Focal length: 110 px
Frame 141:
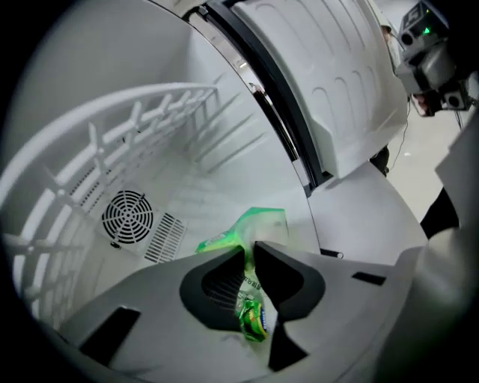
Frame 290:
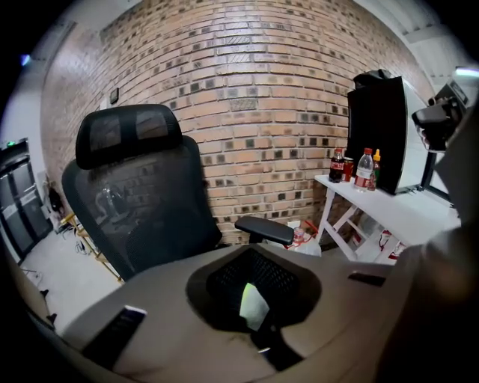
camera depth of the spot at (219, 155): 21.1 inches.
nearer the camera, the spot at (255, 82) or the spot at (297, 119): The spot at (255, 82).
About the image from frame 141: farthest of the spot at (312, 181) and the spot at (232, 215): The spot at (232, 215).
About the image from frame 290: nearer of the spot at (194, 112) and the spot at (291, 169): The spot at (194, 112).
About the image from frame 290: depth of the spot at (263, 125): 19.0 inches.
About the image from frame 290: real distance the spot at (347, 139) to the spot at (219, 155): 28.0 inches.
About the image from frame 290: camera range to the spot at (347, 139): 19.1 inches.
